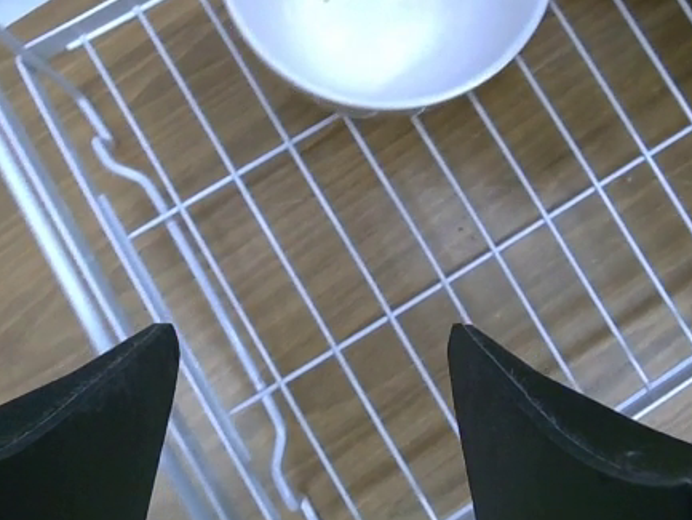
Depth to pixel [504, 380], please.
The camera is 10.7cm from pixel [504, 380].
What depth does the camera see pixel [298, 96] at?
The depth is 31.6cm.
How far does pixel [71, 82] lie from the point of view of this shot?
Its depth is about 31.1cm.
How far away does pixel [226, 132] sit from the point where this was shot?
I'd say 31.3cm.
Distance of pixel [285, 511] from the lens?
It's roughly 29.9cm from the lens.
